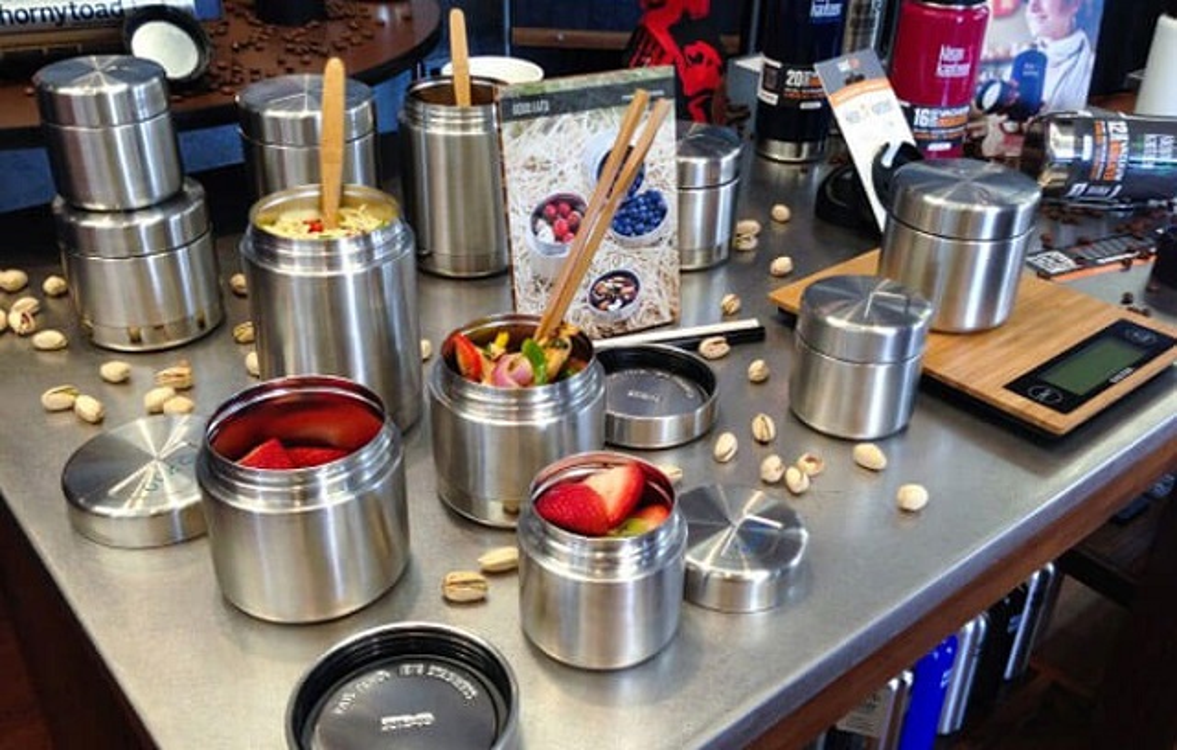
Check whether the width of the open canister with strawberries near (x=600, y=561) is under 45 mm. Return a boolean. False
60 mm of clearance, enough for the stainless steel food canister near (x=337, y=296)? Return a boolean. False
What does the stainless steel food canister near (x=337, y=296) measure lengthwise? I'd put the stainless steel food canister near (x=337, y=296) at 155 mm.
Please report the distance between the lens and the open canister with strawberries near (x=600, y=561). Looks like 877 mm.
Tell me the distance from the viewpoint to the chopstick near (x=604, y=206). It's about 1034 mm away.
